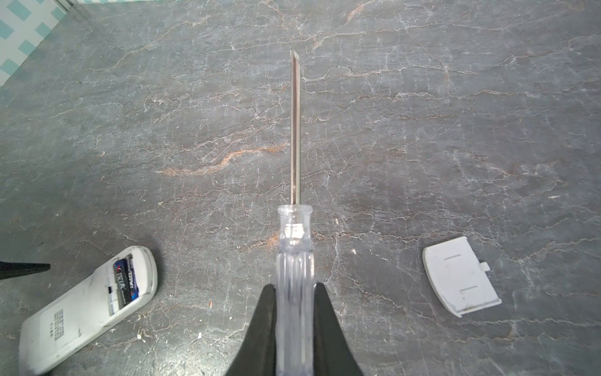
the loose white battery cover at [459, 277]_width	5 cm
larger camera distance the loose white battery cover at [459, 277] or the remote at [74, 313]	the remote
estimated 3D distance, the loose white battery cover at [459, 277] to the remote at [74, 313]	36 cm
